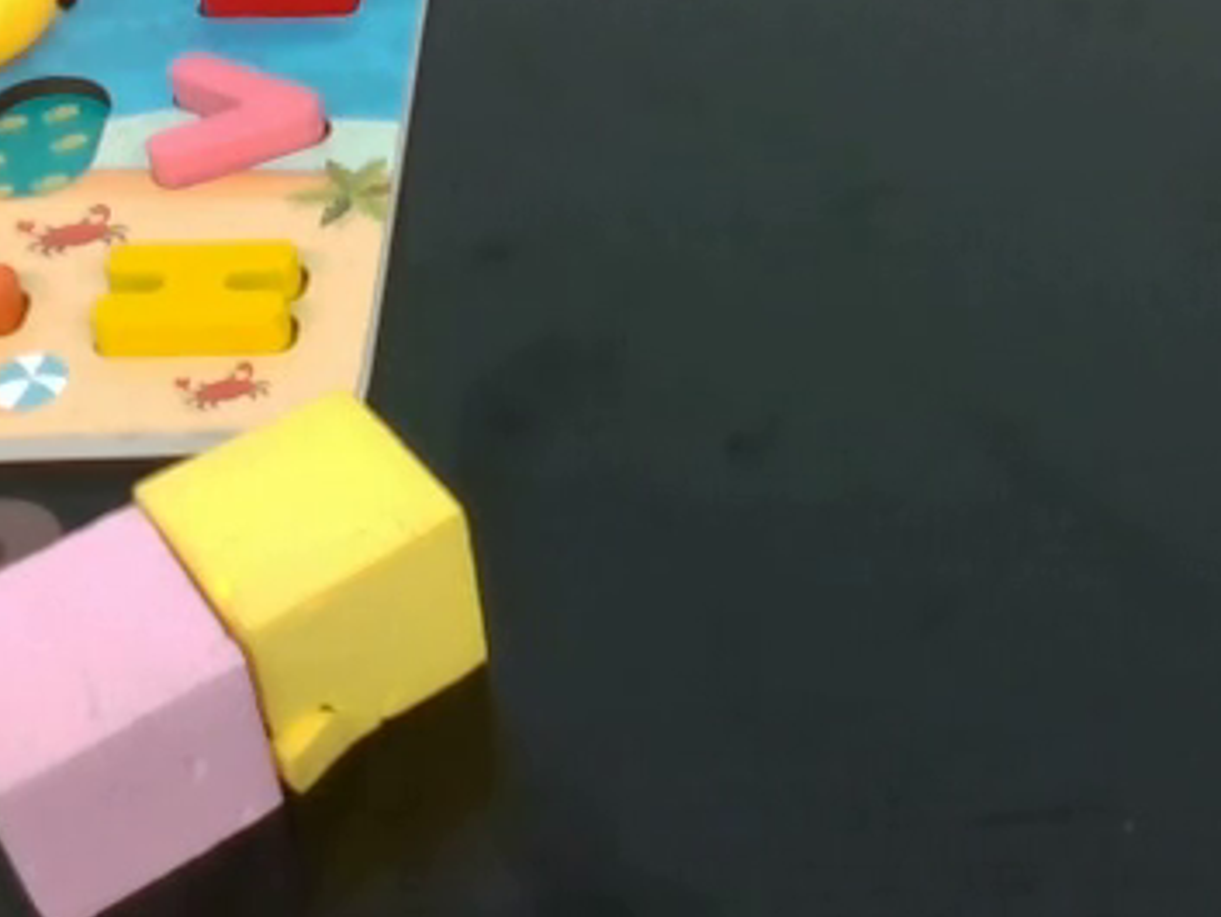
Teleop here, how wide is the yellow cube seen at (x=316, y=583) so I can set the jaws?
The estimated width of the yellow cube seen at (x=316, y=583) is 1.4 inches.

